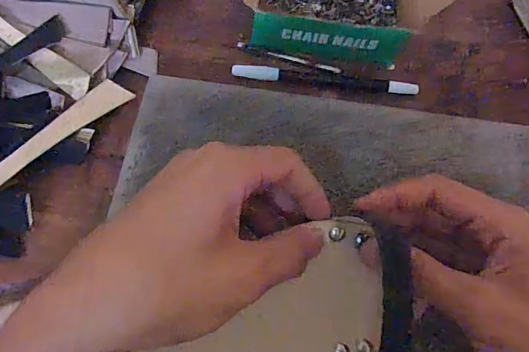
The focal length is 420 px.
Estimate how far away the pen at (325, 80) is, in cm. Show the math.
Edge pixels: (231, 70), (419, 90)
Actual size parallel to the image plane ≈ 15.0 cm
Size in pixels = √((419 - 231)² + (90 - 70)²) = 189 px
Distance from the camera = focal length × actual size / size in pixels = 420 × 15.0 / 189 = 33.3 cm
